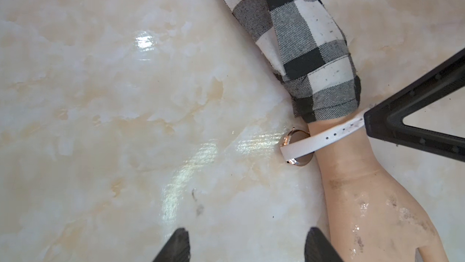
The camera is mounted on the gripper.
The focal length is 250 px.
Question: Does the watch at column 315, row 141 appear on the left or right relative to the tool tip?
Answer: Right.

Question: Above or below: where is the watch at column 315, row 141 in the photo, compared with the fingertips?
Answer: Above.

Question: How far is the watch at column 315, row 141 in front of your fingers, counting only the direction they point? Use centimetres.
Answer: Around 9.2 centimetres.

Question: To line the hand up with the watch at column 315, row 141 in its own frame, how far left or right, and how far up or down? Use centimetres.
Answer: Right 4.8 centimetres / down 2.3 centimetres.

